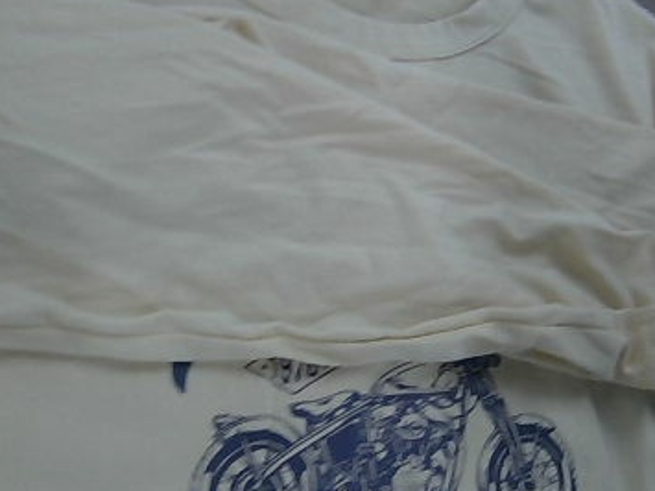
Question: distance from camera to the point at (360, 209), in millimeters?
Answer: 352 millimeters

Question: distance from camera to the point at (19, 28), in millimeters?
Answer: 317 millimeters

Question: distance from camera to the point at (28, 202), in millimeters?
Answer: 296 millimeters

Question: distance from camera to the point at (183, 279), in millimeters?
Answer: 314 millimeters

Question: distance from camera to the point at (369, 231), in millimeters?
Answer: 350 millimeters

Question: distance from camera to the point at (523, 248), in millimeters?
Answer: 383 millimeters

